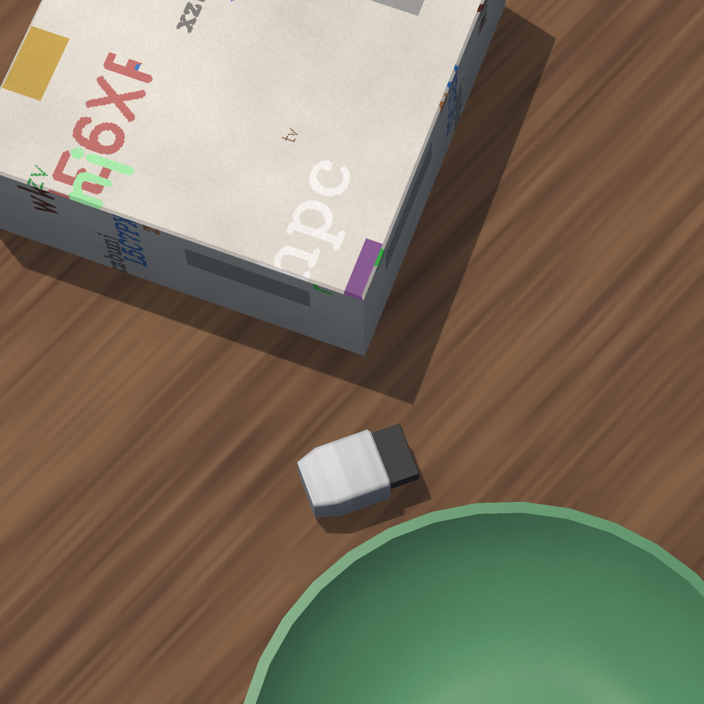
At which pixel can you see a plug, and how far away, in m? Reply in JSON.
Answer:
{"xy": [356, 471], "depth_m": 0.640}

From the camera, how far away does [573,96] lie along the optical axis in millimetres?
694

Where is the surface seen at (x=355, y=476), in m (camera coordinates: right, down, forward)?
(0.001, 0.034, 0.640)

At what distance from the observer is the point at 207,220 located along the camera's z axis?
633mm

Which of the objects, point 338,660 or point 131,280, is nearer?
point 338,660

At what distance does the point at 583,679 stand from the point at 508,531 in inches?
1.79

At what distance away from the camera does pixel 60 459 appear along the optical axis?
0.657 m

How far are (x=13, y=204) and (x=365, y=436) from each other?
11.9cm

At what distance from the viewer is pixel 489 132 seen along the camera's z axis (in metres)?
0.690

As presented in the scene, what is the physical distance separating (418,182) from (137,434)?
106 millimetres

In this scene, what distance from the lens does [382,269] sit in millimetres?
641

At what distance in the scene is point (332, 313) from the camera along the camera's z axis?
2.110 feet

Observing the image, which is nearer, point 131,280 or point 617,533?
point 617,533

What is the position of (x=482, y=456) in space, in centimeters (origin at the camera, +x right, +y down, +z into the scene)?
(3.7, 2.9, 65.6)

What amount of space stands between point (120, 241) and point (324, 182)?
6.1 centimetres

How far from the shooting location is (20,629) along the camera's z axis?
2.102 feet

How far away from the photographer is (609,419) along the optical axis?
659mm
